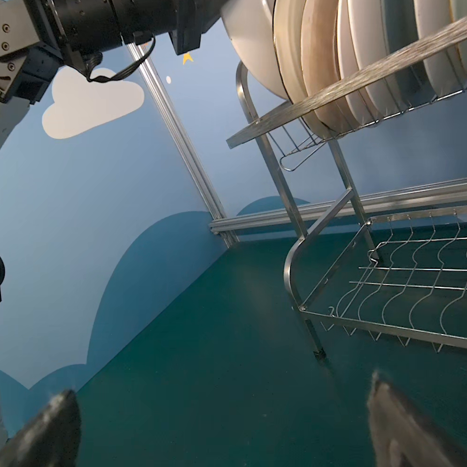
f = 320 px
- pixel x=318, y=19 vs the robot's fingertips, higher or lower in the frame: higher
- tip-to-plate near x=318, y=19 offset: right 10.2 cm, then up 11.3 cm, then forward 29.0 cm
